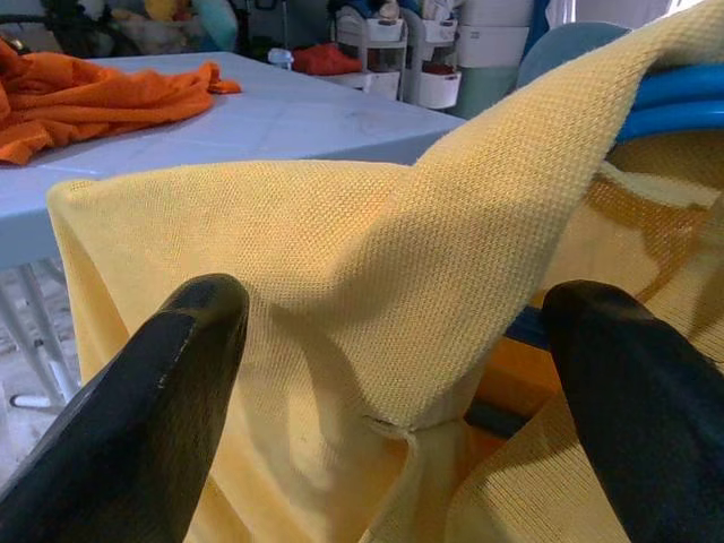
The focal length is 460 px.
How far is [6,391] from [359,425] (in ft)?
4.075

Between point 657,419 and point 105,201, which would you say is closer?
point 657,419

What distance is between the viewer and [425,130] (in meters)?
0.593

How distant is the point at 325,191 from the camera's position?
0.098 meters

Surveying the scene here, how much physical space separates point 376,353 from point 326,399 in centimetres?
2.4

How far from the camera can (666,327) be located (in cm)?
7.4

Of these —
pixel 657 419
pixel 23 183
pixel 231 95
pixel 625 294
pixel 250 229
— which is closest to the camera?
pixel 657 419

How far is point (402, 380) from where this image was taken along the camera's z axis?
0.093m

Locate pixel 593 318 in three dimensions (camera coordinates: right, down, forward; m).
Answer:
(0.040, 0.009, 0.080)

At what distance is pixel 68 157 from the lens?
1.429ft

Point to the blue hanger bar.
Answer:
(679,102)

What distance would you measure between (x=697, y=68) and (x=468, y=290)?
4.7 centimetres

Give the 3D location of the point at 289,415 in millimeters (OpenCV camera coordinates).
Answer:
(-20, 39, 123)

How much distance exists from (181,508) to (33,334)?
2.877ft

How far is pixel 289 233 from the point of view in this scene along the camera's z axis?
0.332 feet

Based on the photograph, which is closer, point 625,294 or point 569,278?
point 625,294

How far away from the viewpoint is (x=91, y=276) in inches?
5.74

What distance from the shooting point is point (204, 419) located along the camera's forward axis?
0.251 feet
